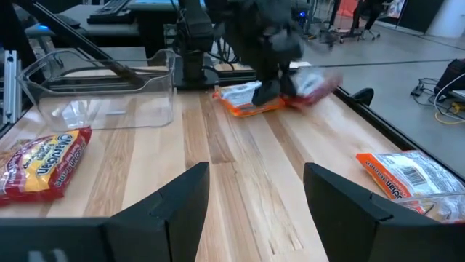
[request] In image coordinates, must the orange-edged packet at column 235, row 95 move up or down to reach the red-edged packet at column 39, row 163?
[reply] down
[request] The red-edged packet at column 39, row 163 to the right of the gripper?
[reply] no
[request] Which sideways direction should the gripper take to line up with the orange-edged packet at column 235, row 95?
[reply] left
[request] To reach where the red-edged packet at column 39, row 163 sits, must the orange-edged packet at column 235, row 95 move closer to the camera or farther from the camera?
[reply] closer
